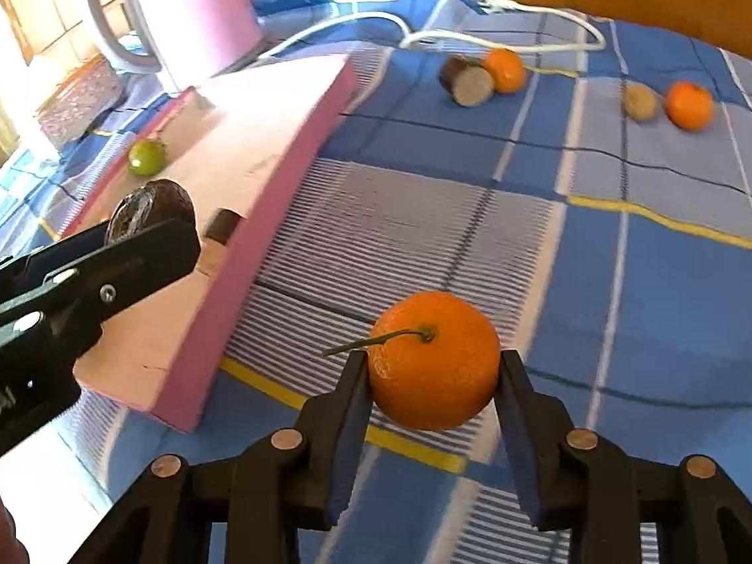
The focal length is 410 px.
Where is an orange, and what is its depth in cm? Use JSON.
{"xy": [435, 368], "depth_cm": 9.9}
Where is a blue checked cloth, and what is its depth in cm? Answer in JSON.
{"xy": [709, 267], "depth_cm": 18.1}
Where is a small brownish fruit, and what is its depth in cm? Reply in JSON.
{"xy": [640, 101], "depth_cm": 25.7}
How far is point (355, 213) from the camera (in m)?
0.230
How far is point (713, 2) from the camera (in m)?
0.322
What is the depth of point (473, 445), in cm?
14.1
